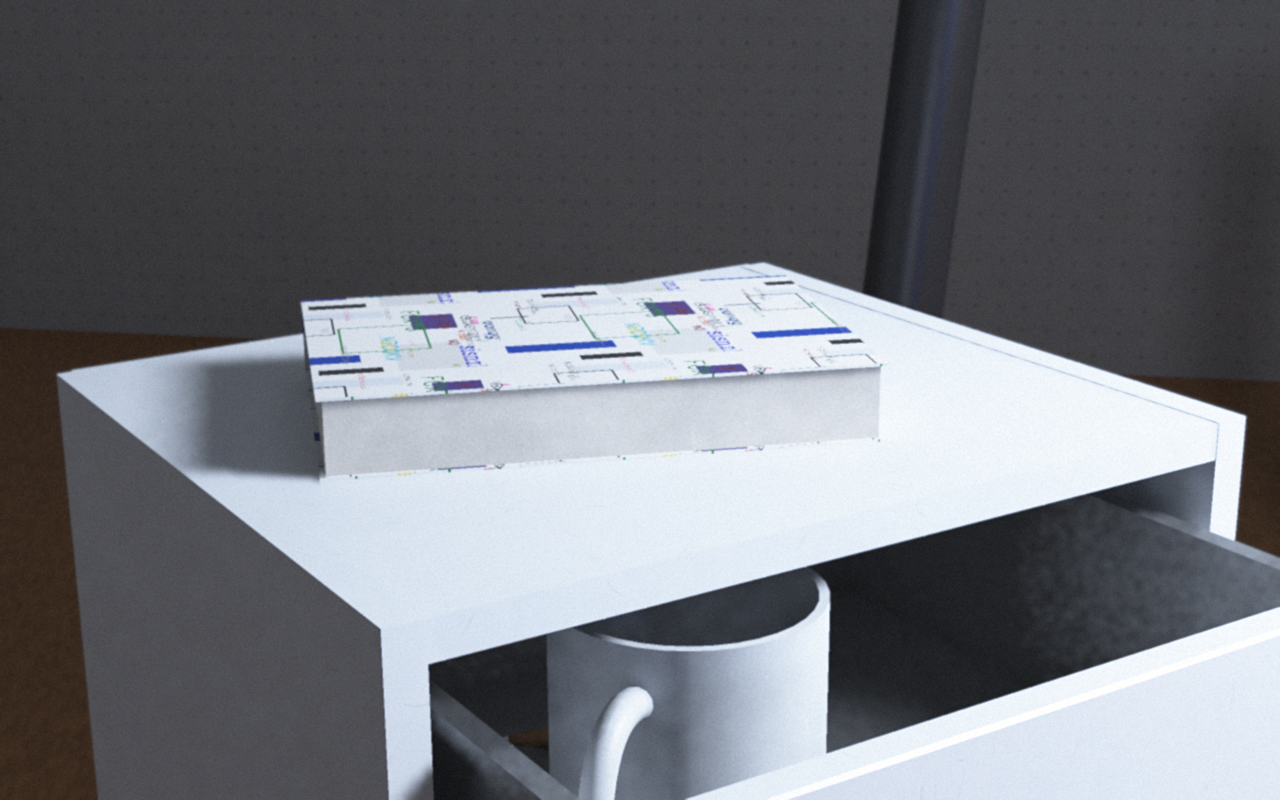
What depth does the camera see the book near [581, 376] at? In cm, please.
about 62 cm
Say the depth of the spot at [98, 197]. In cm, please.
about 483 cm
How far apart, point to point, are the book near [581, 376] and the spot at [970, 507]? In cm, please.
about 13 cm
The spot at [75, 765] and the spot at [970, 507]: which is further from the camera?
the spot at [75, 765]
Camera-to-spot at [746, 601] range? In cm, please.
about 63 cm
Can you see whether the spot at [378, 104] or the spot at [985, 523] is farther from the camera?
the spot at [378, 104]
